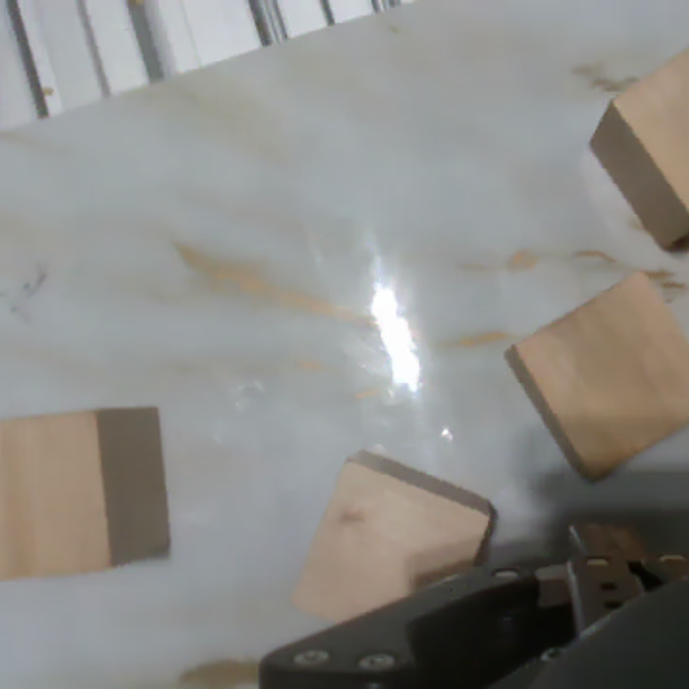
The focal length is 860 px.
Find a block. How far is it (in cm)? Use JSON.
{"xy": [62, 471], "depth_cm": 27.3}
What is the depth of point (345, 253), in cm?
32.8
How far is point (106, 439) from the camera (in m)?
0.28
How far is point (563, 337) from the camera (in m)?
0.28
